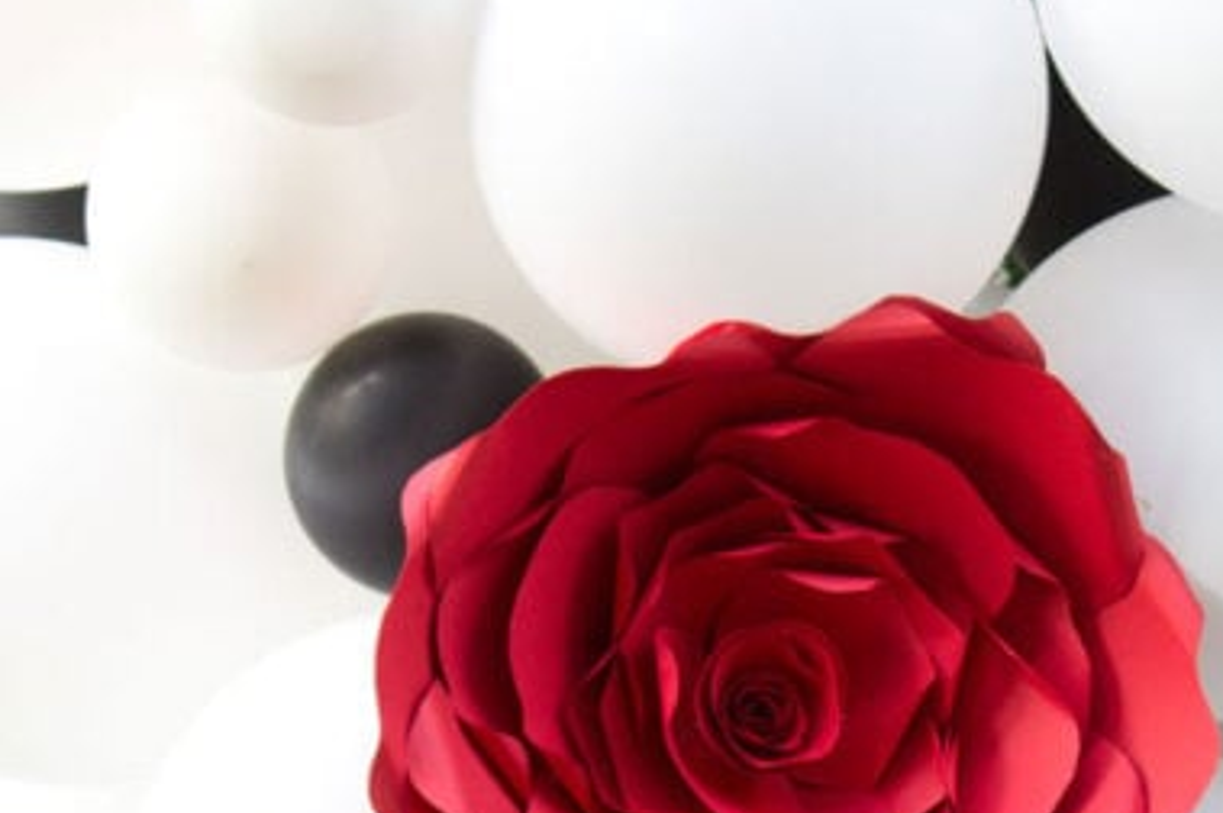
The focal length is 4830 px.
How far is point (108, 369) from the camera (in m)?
2.455
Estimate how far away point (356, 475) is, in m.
2.362
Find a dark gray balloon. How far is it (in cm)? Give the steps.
Pixel: (388, 427)
Edge pixels: (311, 537), (469, 321)
Apparent size = sqrt((469 - 311)^2 + (537 - 321)^2) = 268 px
Real size: about 13.1 cm
Distance from the camera = focal length * real size / apparent size = 4830 * 13.1 / 268 = 236.1 cm
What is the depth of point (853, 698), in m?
2.305
